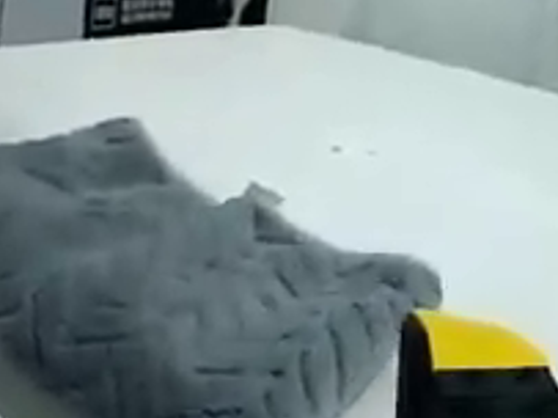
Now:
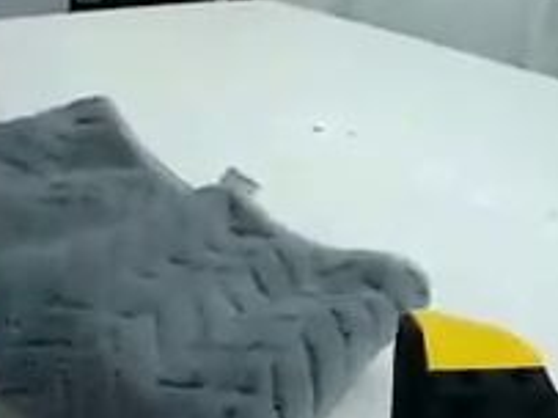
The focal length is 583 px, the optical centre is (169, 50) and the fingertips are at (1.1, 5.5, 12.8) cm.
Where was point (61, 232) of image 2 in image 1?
[102, 241]
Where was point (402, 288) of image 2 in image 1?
[419, 286]
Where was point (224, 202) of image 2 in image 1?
[249, 213]
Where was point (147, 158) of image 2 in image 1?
[175, 174]
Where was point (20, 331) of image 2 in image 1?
[68, 330]
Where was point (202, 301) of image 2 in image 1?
[235, 300]
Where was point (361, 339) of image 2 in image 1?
[382, 332]
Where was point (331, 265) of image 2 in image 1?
[351, 267]
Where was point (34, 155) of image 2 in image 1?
[69, 172]
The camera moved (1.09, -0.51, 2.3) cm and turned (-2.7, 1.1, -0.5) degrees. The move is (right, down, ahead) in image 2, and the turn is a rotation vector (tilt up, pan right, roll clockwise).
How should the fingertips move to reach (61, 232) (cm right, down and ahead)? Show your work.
Match in image 1: (102, 241)
Lens distortion: small
Corrected for the turn = (102, 241) rotated by (2.7, -1.1, 0.5) degrees = (90, 211)
Disparity in x = 90 - 61 = 29 px
Pixels from centre = 90 - 169 = -79 px
Depth = (focal length · move right - pixels from centre · move ahead) / disparity = (583 · 1.09 - (-79) · 2.3) / 29 = (635.47 - (-181.7)) / 29 = 817.17 / 29 = 28.2 cm
Right of the camera ≈ -5.5 cm
Down from the camera ≈ 9.3 cm
From the fingertips = (right, down, depth) - fingertips = (-5.5, 9.3, 28.2) - (1.1, 5.5, 12.8) = (-6.6, 3.8, 15.4) cm
Would the fingertips close on that exact spot? no
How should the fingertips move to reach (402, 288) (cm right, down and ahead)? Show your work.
Match in image 1: (419, 286)
Lens distortion: too large to triangulate
Depth by eye ≈ 26.2 cm
Right of the camera ≈ 11.8 cm
Down from the camera ≈ 12.1 cm
From the fingertips = (right, down, depth) - fingertips = (11.8, 12.1, 26.2) - (1.1, 5.5, 12.8) = (10.7, 6.6, 13.4) cm
Would the fingertips close on that exact spot? no
